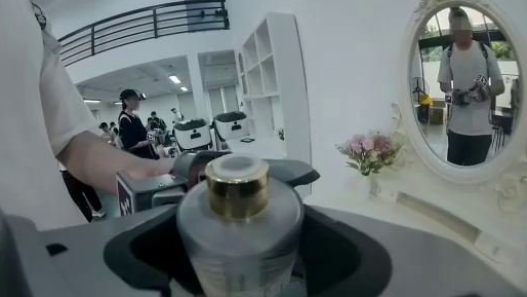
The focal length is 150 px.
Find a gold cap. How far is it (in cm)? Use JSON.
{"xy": [238, 184], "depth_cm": 5.9}
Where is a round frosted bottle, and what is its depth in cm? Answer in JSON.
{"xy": [240, 251], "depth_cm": 5.3}
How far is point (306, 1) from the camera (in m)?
0.858
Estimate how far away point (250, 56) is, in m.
1.569
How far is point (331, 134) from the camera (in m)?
0.968
